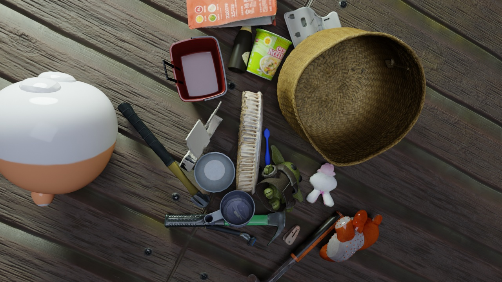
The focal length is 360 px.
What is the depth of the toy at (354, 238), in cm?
96.5
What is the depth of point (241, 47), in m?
0.91
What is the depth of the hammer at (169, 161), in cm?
90.7
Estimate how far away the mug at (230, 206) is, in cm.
89.6
